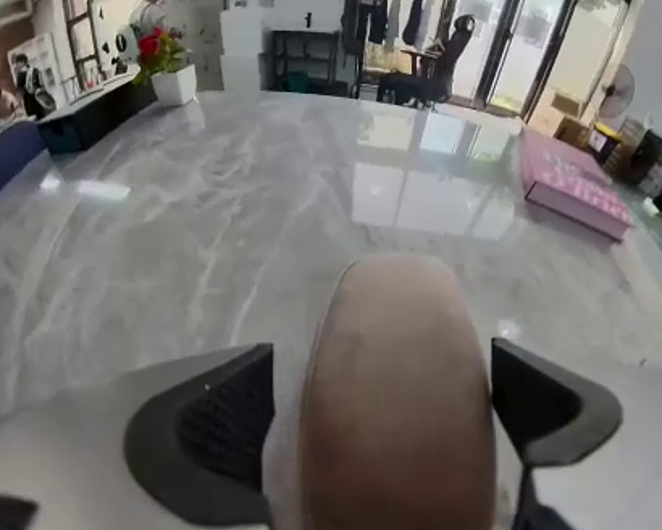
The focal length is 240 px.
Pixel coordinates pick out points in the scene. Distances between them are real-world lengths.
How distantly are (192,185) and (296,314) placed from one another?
0.630 feet

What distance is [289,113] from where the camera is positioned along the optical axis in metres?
0.364

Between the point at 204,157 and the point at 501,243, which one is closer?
the point at 501,243

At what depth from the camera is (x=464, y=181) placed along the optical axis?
254 mm

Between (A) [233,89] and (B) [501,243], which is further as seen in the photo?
(A) [233,89]

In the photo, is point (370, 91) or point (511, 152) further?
point (370, 91)

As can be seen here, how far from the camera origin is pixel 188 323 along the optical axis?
0.161 meters

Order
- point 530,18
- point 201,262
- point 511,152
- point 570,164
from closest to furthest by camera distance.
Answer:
point 201,262 → point 570,164 → point 511,152 → point 530,18

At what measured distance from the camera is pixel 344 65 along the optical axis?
2301mm

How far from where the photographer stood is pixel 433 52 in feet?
5.486

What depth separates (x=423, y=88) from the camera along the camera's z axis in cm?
169.2

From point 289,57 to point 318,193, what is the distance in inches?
121.69

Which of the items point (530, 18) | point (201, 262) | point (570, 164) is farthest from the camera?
point (530, 18)

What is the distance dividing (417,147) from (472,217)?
0.148m

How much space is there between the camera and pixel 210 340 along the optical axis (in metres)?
0.155

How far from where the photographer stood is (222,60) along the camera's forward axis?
213.8 centimetres

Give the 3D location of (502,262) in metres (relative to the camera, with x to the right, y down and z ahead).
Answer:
(0.151, 0.002, 0.182)

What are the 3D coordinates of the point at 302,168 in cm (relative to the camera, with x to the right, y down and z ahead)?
(-3.5, -10.7, 26.6)

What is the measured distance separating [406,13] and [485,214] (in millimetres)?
3023

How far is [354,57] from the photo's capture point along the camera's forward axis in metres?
2.196

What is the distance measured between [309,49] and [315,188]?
9.867ft

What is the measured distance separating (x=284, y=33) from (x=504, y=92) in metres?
3.029

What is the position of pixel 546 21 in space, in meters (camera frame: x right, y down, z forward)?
(2.588, -3.093, 1.367)
